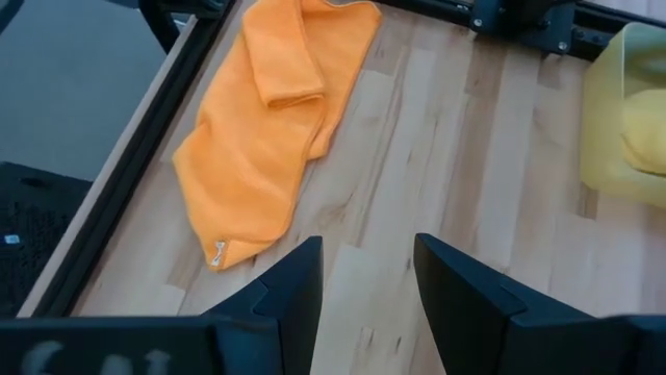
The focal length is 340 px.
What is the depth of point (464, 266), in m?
0.080
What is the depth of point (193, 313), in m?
0.325
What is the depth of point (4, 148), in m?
1.232
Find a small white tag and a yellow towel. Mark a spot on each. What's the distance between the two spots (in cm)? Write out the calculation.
Small white tag: at (221, 244), depth ≈ 33.0 cm
Yellow towel: at (276, 97), depth ≈ 37.1 cm
Gap across the image ≈ 16.2 cm
Depth gap = 37.1 - 33.0 = 4.1 cm
Distance = √(gap across the image² + depth gap²) = √(16.2² + 4.1²) = 16.7 cm
